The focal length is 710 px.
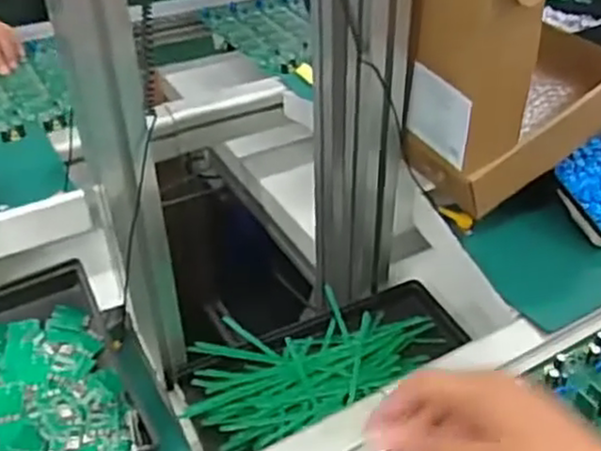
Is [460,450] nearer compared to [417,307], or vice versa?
[460,450]

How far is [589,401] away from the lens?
0.55 meters

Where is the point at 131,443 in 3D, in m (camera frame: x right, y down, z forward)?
(-0.117, 0.153, 0.518)

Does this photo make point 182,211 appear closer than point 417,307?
No

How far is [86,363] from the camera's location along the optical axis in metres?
0.56

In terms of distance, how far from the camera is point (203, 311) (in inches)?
63.63

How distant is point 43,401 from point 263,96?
0.55 m

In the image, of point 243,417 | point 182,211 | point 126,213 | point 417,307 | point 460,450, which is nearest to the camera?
point 460,450

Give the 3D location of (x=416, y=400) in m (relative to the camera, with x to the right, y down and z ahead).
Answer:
(0.062, 0.093, 0.379)

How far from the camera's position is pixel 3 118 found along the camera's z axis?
3.130ft

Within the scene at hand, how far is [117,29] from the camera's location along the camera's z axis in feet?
1.64

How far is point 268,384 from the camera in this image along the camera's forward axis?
2.292ft

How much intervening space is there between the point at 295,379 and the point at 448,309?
0.657ft

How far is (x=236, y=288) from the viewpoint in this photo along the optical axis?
1.55 meters

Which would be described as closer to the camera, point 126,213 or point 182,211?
point 126,213

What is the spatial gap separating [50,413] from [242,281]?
1.01m

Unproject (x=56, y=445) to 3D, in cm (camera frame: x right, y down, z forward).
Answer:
(-16.4, 15.0, 50.9)

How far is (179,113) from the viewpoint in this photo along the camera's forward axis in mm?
935

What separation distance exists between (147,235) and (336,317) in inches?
9.75

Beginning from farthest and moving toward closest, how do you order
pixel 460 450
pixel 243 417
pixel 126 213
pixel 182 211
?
pixel 182 211 > pixel 243 417 > pixel 126 213 > pixel 460 450

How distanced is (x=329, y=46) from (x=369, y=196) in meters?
0.15

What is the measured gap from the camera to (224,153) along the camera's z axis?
1079 mm

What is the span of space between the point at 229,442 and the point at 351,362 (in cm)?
13.8
